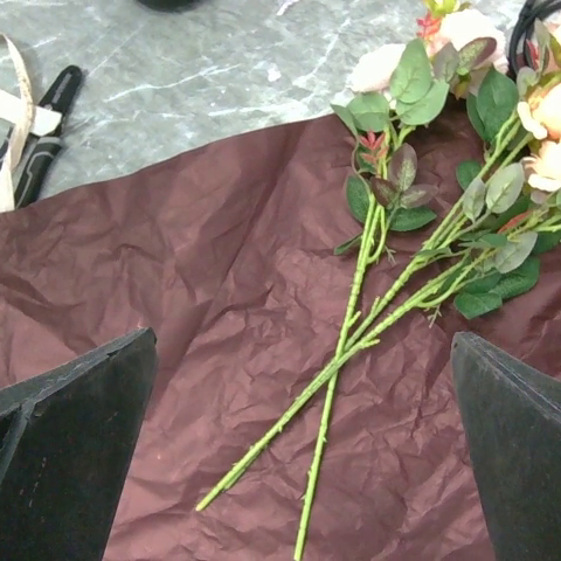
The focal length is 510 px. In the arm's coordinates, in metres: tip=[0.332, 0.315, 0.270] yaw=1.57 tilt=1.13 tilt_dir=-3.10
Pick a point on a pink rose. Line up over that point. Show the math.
Pink rose: at (556, 117)
Where the gripper would land: (349, 386)
Gap right in the picture ≈ 0.161 m
Gap up in the picture ≈ 0.190 m
Picture right, in the arm's axes = (cos(yaw), sin(yaw)) = (cos(1.57), sin(1.57)) = (0.001, 1.000)
Picture up, in the arm's axes = (-sin(yaw), cos(yaw)) = (-1.000, 0.001)
Move = gap right × picture right + gap up × picture up = 0.161 × (0.001, 1.000) + 0.190 × (-1.000, 0.001) = (-0.190, 0.161) m
Goal = tip + move = (0.332, 0.315) + (-0.190, 0.161) = (0.142, 0.476) m
Length of the move = √((-0.190)² + 0.161²) = 0.249 m
Lined up before the move (within 0.02 m)? 0.249 ≥ 0.02, so no
